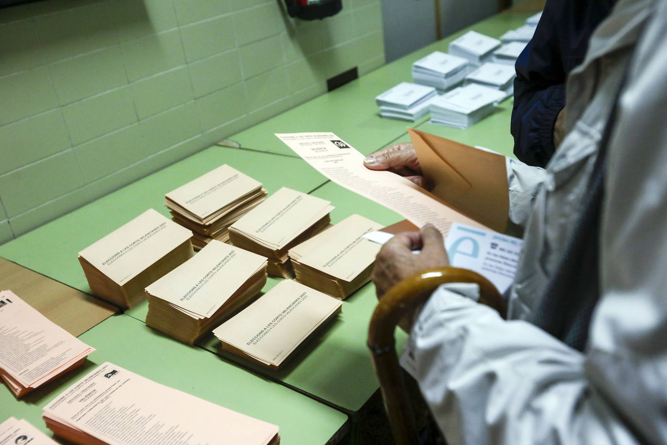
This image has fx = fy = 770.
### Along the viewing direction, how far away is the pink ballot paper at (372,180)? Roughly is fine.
0.84 meters.

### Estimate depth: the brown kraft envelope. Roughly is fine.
0.81 meters.

